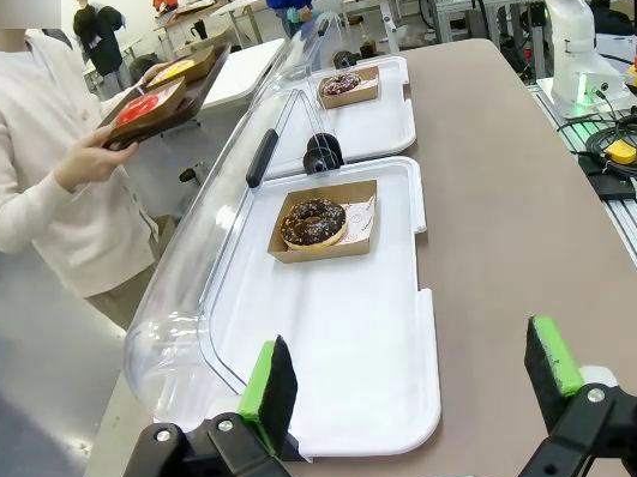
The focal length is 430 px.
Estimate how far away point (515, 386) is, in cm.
37.5
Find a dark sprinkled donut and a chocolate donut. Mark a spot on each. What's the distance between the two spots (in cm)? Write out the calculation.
Dark sprinkled donut: at (341, 84), depth: about 93.9 cm
Chocolate donut: at (314, 223), depth: about 58.8 cm
Difference in the image plane: about 29.9 cm
Depth difference = 93.9 - 58.8 = 35.1 cm
Distance = sqrt(difference in the image plane^2 + depth difference^2) = sqrt(29.9^2 + 35.1^2) = 46.1 cm
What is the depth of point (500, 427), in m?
0.348
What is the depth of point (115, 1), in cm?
381.2
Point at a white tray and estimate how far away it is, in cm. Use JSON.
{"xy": [352, 318], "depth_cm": 48.3}
